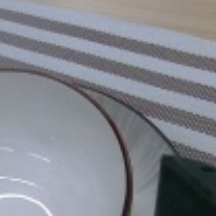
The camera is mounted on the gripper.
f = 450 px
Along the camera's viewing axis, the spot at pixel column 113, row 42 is 31.8 cm out.
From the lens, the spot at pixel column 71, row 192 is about 21.5 cm away.
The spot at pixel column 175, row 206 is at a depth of 9.6 cm.
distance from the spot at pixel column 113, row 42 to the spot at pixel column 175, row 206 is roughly 23.1 cm
